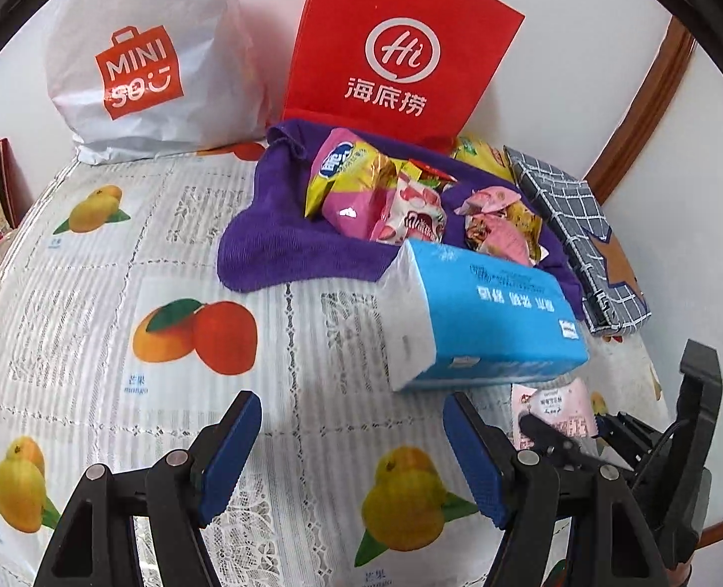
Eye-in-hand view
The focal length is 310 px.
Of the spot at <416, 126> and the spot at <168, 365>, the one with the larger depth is the spot at <416, 126>.
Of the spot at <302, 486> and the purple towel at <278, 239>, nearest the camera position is the spot at <302, 486>.
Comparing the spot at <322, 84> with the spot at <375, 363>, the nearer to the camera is the spot at <375, 363>.
